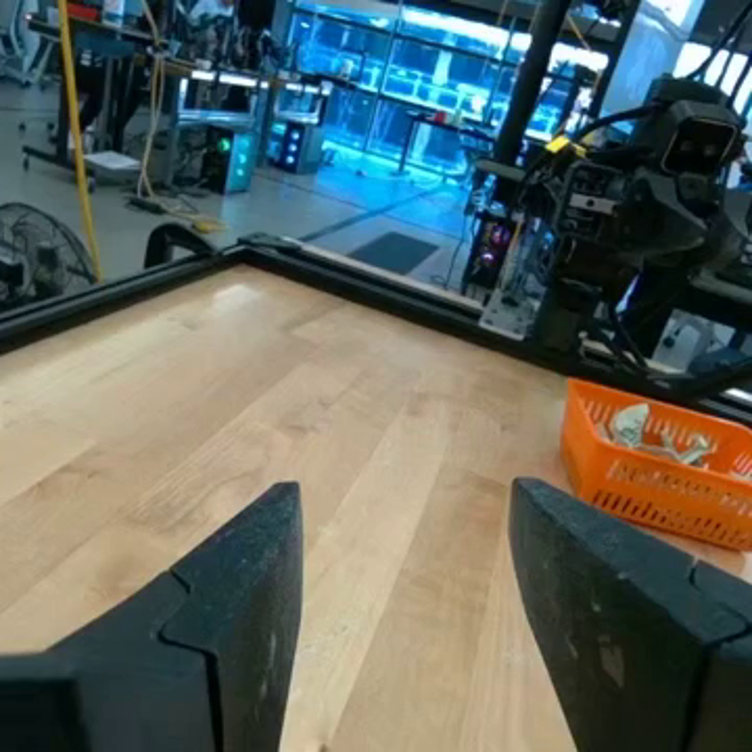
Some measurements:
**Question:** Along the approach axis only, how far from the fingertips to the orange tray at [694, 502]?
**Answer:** roughly 0.297 m

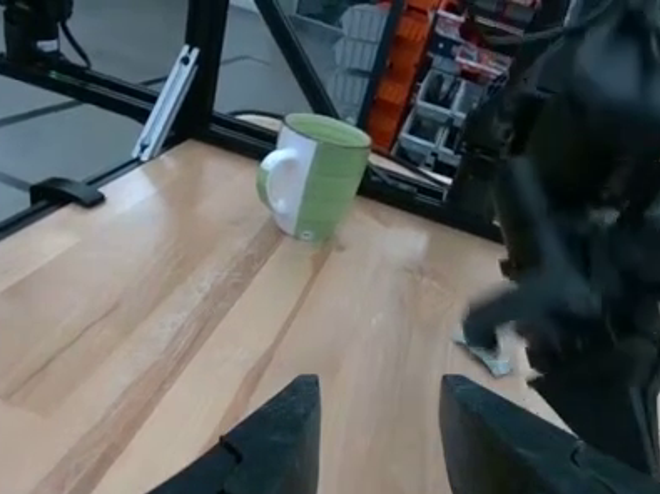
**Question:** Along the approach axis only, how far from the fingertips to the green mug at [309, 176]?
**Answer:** roughly 0.398 m

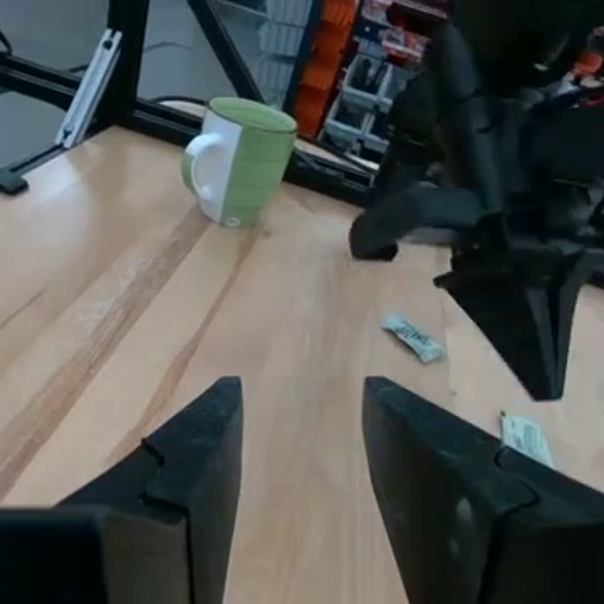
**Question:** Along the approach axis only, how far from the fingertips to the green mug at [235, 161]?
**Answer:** roughly 0.398 m

